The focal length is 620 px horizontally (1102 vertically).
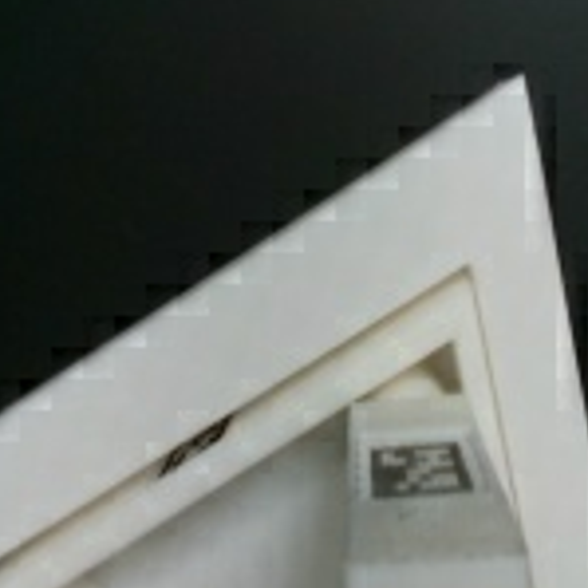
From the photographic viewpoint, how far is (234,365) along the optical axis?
0.16 meters

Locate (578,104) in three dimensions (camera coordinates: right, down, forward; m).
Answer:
(0.080, -0.030, 0.173)

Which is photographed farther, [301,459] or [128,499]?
[301,459]

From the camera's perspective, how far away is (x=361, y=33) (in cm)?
17.9

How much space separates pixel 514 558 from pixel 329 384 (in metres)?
0.07

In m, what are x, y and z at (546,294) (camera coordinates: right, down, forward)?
(0.062, 0.000, 0.149)

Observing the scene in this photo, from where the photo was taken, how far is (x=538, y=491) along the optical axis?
15.3 centimetres

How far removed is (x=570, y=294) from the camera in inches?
6.97

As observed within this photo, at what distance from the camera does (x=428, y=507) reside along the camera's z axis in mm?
111

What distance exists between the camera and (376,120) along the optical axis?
180mm

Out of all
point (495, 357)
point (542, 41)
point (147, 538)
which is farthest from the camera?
point (147, 538)

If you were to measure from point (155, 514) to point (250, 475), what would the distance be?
33 mm

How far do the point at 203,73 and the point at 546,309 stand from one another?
10.3 centimetres

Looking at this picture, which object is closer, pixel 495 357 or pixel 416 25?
pixel 495 357

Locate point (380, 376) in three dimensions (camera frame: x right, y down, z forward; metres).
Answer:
(0.022, 0.012, 0.156)

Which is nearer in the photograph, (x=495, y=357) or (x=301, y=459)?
(x=495, y=357)

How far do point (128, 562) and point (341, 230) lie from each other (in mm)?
94

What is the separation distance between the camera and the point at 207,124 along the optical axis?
18.6 cm

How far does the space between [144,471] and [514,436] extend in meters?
0.10

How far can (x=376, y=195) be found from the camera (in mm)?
153

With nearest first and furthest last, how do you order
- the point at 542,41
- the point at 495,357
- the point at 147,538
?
the point at 495,357
the point at 542,41
the point at 147,538

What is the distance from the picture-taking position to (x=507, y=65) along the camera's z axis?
0.17 metres

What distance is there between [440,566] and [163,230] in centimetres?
11.8
